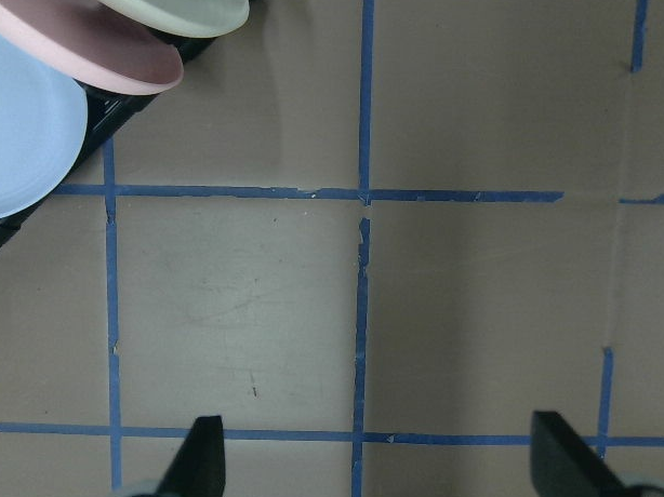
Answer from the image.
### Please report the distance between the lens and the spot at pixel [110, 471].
506mm.

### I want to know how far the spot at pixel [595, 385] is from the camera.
Around 488mm.

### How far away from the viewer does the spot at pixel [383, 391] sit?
That's 493mm.

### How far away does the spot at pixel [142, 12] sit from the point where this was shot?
313mm, roughly.

